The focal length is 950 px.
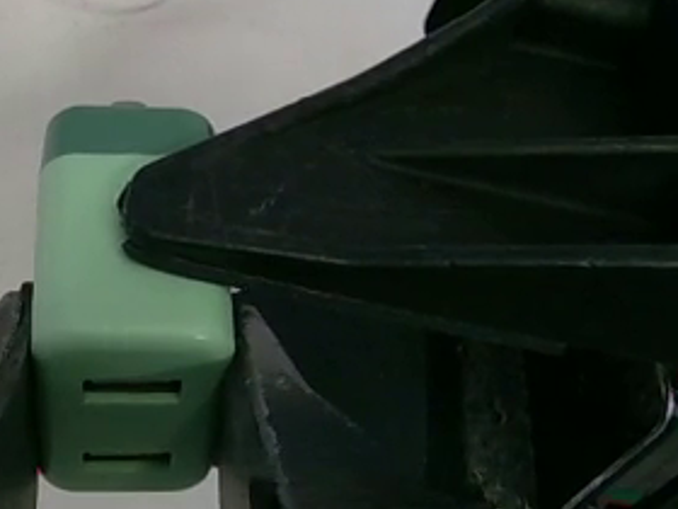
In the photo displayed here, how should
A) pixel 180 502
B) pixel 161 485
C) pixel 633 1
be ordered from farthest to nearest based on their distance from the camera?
1. pixel 180 502
2. pixel 633 1
3. pixel 161 485

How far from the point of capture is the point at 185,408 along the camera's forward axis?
0.126 m

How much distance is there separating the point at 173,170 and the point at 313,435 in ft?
0.151

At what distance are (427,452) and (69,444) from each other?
6.6 cm

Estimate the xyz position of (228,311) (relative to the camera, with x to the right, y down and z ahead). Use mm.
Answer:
(-15, 7, 124)

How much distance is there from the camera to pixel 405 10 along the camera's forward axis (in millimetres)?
656

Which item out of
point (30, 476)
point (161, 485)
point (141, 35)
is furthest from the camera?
point (141, 35)

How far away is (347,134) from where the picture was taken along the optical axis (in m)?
0.135

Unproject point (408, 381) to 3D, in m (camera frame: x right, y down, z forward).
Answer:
(0.012, 0.023, 0.174)

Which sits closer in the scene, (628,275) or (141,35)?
(628,275)

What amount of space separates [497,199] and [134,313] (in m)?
0.053

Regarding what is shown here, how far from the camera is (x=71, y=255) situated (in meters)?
0.121

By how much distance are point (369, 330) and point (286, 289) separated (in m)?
0.056

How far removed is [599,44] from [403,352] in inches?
2.46

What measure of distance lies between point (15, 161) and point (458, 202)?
30.9 centimetres

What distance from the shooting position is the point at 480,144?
0.136 meters

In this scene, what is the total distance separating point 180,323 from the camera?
11.9cm

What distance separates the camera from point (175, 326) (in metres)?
0.119

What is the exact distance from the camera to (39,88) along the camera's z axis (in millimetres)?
420

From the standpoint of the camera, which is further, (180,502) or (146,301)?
(180,502)

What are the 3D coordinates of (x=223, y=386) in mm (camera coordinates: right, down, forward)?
(-15, 17, 124)

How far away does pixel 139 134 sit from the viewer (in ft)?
0.445

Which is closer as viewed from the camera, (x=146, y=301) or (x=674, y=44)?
(x=146, y=301)
